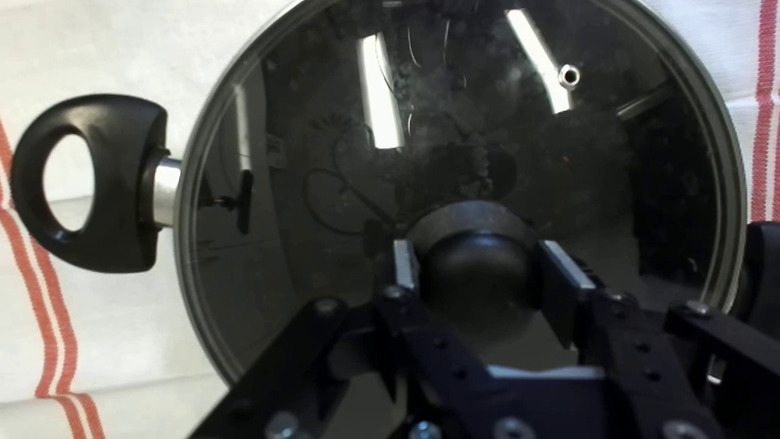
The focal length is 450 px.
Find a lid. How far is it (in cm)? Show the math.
Position in the image: (397, 107)
Opposite edges: (180, 204), (728, 120)
Size in the image = √((728 − 180)² + (204 − 120)²) = 554 px
True size ≈ 24.3 cm
Distance = focal length × true size / size in the image = 450 × 24.3 / 554 = 19.7 cm
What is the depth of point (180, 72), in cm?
30.5
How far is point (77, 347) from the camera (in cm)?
35.3
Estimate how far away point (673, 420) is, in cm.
7.4
